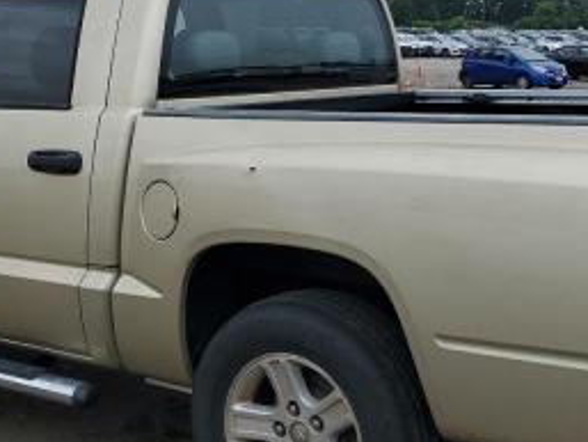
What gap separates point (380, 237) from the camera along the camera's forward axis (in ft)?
10.8

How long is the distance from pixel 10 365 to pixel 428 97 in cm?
208

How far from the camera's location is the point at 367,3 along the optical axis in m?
5.14

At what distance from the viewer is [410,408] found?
11.0ft

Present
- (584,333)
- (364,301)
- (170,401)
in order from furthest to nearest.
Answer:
(170,401) → (364,301) → (584,333)

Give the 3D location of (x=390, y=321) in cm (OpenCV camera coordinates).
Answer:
(28, 29, 350)

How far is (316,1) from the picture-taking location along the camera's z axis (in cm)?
481

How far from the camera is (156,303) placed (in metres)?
3.84

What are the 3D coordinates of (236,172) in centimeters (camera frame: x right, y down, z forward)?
(-17, -14, 360)

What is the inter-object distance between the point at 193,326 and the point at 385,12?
1.95 metres

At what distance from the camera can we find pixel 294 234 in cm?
347

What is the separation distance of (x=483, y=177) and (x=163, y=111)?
1242 millimetres

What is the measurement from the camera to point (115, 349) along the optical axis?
4052 mm

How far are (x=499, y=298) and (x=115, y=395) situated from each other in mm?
2764

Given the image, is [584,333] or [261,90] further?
[261,90]

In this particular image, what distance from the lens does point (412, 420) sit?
3.34 m

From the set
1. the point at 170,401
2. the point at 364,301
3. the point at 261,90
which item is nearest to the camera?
the point at 364,301

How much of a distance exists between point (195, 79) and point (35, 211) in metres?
0.71

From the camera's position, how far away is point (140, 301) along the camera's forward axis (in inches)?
153

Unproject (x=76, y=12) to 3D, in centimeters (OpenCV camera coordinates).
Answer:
(-75, -72, 421)

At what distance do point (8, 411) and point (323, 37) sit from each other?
6.82 feet

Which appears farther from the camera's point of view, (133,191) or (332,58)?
(332,58)

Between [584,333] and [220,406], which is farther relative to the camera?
[220,406]
